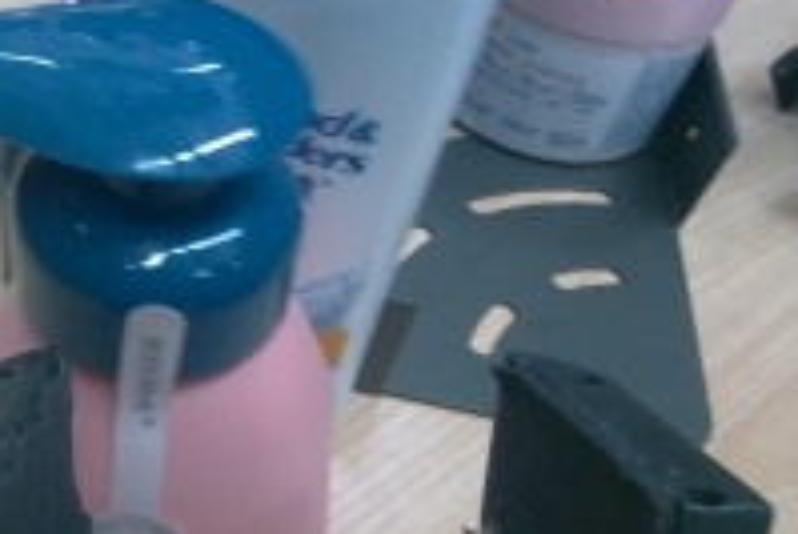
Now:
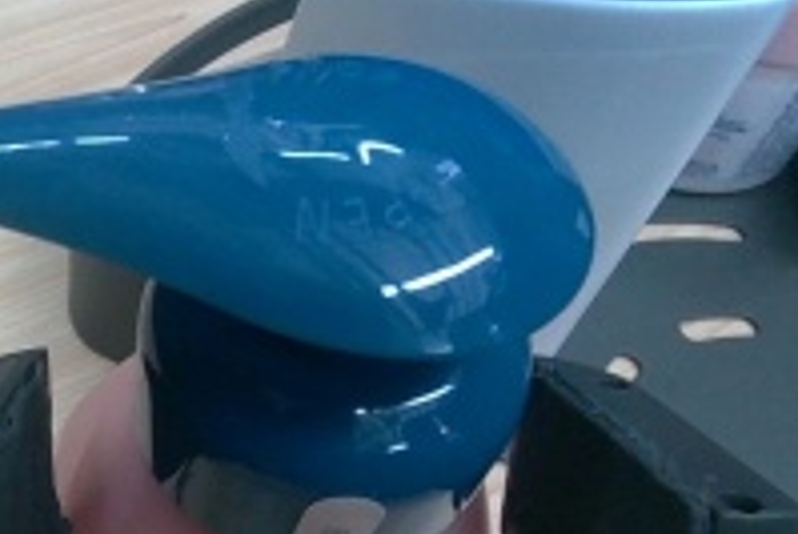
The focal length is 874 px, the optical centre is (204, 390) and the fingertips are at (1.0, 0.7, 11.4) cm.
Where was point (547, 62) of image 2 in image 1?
[325, 10]
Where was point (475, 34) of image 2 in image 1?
out of view
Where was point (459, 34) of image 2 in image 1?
out of view
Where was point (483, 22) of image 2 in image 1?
out of view
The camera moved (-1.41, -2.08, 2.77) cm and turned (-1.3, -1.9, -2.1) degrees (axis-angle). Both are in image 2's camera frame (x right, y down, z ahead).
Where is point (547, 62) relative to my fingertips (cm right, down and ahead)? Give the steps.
In image 1: (325, 10)
Lens distortion: small
Corrected for the turn = (325, 10) rotated by (1.3, 1.9, 2.1) degrees = (371, -11)
Parallax in x = 371 − 547 = -176 px
Pixels from centre = 371 − 204 = 167 px
Depth = (focal length × move right − pixels from centre × move ahead) ÷ parallax = (874 × (-1.41) − 167 × 2.77) ÷ (-176) = (-1232.34 − 462.59) ÷ (-176) = -1694.93 ÷ (-176) = 9.6 cm
Right of the camera = (x − centre x) × depth ÷ focal length = (547 − 204) × 9.6 ÷ 874 = 3.8 cm
Down from the camera = (y − centre y) × depth ÷ focal length = (62 − 390) × 9.6 ÷ 874 = -3.6 cm
From the fingertips = (right, down, depth) − fingertips = (3.8, -3.6, 9.6) − (1.0, 0.7, 11.4) = (2.8, -4.3, -1.8) cm
Between the fingers? no
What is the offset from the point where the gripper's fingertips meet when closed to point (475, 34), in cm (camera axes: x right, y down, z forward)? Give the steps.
In image 1: out of view, so can't triangulate
Depth ≈ 9.9 cm
Right of the camera = (x − centre x) × depth ÷ focal length = (475 − 204) × 9.9 ÷ 874 = 3.1 cm
Down from the camera = (y − centre y) × depth ÷ focal length = (34 − 390) × 9.9 ÷ 874 = -4.0 cm
From the fingertips = (right, down, depth) − fingertips = (3.1, -4.0, 9.9) − (1.0, 0.7, 11.4) = (2.1, -4.7, -1.5) cm
Between the fingers? no
